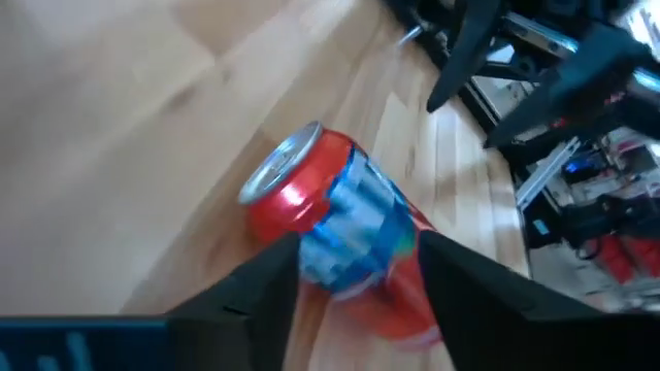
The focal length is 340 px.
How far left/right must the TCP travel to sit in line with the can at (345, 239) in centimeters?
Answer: 0.4 cm to the left
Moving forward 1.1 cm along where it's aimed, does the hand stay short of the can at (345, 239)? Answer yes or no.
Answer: yes
